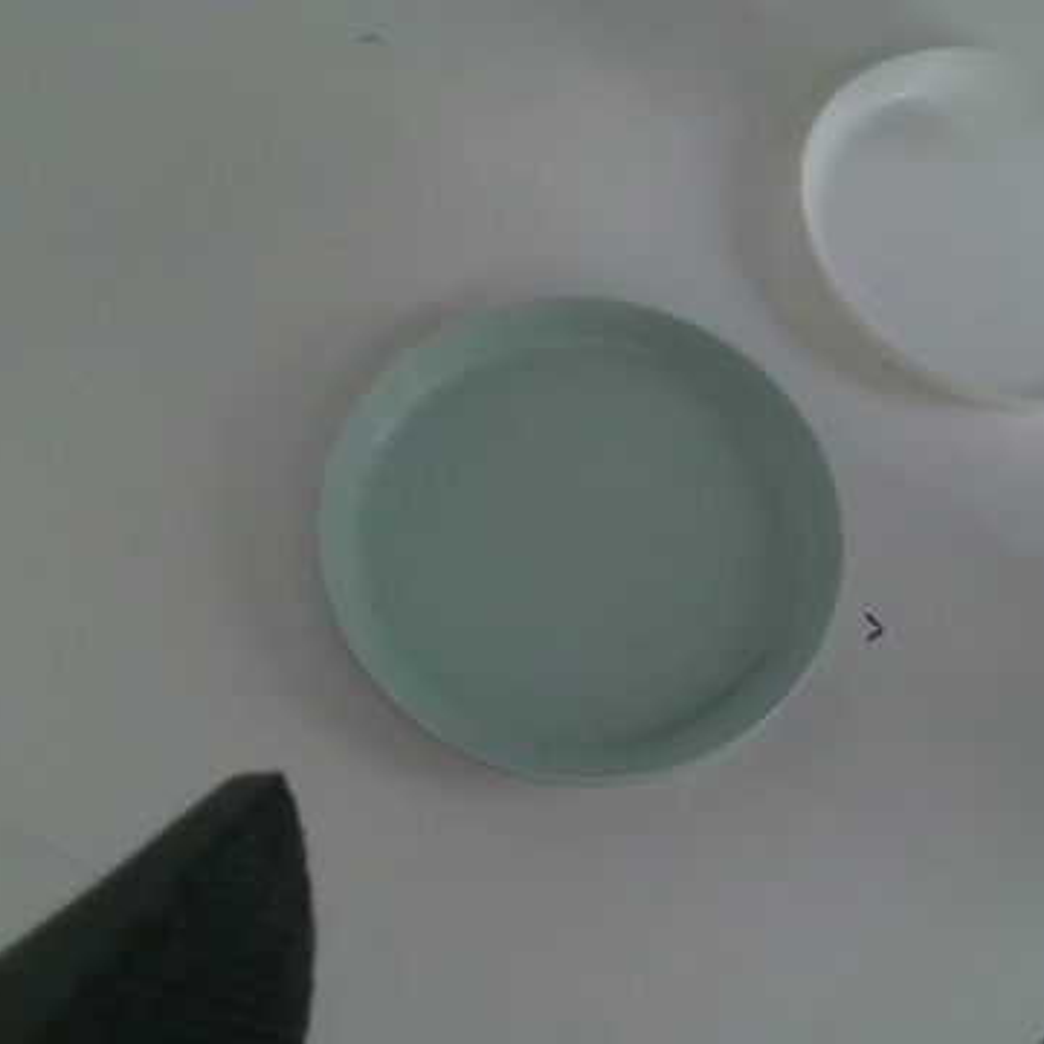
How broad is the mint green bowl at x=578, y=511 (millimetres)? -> 189
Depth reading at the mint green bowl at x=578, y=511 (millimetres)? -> 499
